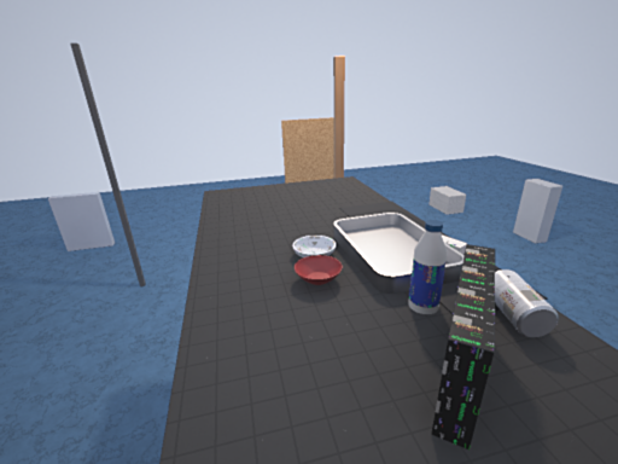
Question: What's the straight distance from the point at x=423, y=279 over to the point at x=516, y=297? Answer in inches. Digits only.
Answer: 6

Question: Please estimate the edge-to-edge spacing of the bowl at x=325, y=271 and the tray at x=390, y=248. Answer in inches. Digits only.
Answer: 2

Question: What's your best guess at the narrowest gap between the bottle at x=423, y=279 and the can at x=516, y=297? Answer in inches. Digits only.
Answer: 4

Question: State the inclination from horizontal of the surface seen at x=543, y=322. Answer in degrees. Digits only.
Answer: 90

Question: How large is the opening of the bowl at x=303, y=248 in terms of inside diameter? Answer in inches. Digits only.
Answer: 4

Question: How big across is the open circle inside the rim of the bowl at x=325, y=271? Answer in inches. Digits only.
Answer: 4

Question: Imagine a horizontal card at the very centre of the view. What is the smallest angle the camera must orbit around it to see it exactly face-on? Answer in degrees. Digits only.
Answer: 66

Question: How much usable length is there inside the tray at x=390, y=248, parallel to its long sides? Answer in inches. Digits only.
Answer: 13

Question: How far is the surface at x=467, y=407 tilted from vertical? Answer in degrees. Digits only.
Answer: 0

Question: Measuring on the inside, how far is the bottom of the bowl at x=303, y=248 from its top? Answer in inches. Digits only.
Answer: 1

